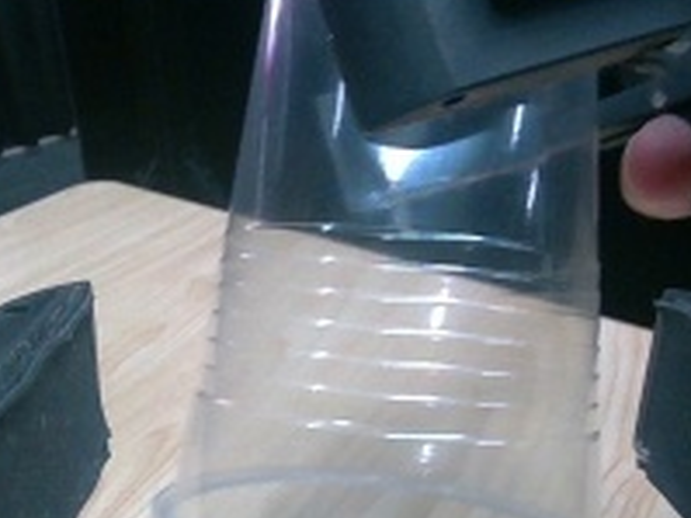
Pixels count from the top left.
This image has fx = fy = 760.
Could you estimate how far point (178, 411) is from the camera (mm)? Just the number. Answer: 316
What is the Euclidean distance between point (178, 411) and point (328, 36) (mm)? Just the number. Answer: 258
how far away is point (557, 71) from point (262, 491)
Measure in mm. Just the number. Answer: 53
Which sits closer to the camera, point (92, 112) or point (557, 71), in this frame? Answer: point (557, 71)
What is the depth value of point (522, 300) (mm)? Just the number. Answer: 83
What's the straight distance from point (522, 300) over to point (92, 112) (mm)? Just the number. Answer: 1484
